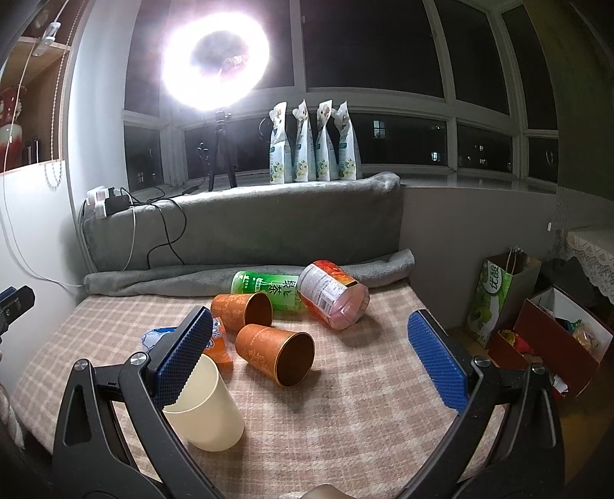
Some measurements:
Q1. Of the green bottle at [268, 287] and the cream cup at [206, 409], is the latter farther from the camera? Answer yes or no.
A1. no

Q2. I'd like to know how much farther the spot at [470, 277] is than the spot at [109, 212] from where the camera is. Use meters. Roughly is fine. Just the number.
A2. 0.11

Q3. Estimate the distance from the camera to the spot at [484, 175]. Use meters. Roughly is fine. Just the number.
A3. 1.20

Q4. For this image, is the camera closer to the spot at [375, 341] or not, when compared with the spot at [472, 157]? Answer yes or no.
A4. yes

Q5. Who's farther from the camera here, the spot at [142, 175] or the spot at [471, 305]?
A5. spot at [142, 175]

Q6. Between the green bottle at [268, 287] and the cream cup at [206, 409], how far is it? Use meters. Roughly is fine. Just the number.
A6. 0.25

